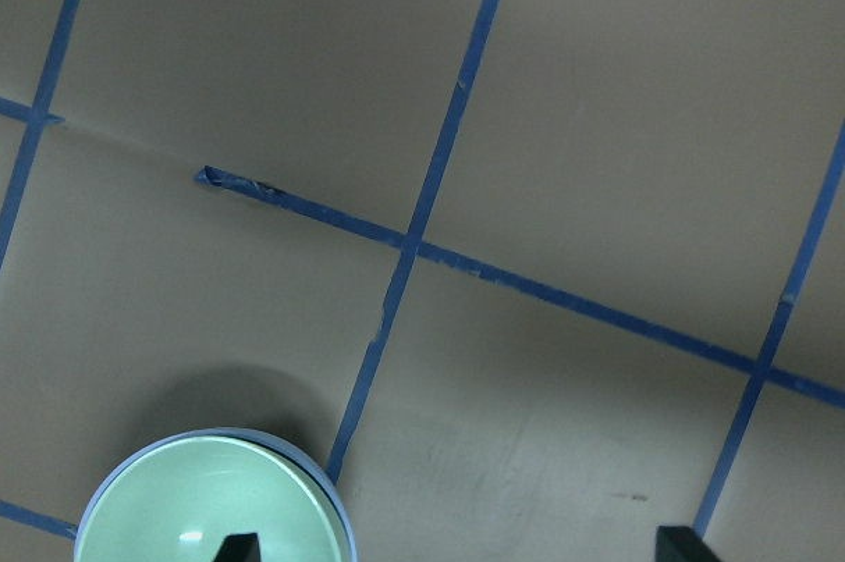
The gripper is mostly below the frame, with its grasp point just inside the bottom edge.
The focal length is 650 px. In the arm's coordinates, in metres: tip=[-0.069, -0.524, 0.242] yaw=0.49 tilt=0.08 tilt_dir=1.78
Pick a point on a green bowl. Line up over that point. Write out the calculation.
Green bowl: at (156, 522)
Spot straight below the gripper: (417, 389)
Error right in the picture ~ -0.160 m
Error up in the picture ~ -0.072 m
Picture right, in the arm's axes = (cos(yaw), sin(yaw)) = (cos(0.49), sin(0.49)) = (0.882, 0.471)
Picture up, in the arm's axes = (-sin(yaw), cos(yaw)) = (-0.471, 0.882)
Move = error right * picture right + error up * picture up = -0.160 * (0.882, 0.471) + (-0.072) * (-0.471, 0.882) = (-0.107, -0.139) m
Target = tip + move = (-0.069, -0.524) + (-0.107, -0.139) = (-0.176, -0.663) m
Length of the move = sqrt((-0.107)**2 + (-0.139)**2) = 0.175 m
Lined up before the move (within 0.02 m)? 0.175 >= 0.02, so no
